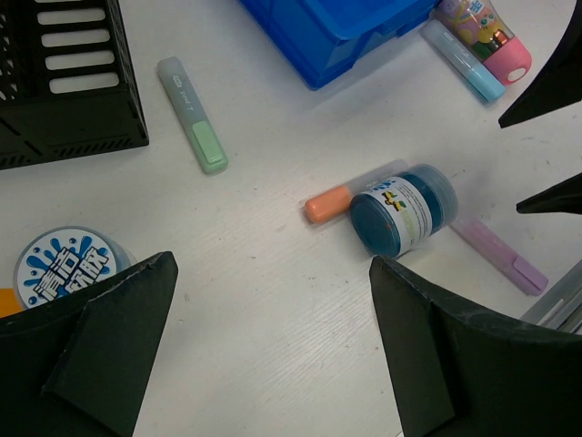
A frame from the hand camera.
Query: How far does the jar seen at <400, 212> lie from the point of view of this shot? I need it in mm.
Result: 289
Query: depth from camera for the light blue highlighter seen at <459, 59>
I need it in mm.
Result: 405
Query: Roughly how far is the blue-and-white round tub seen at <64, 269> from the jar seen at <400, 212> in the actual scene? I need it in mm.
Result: 246
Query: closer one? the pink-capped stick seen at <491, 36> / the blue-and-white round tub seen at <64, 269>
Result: blue-and-white round tub
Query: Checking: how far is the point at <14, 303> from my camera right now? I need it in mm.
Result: 275
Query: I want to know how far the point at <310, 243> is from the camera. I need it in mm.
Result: 335
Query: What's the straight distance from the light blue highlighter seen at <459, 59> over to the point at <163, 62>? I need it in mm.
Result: 325
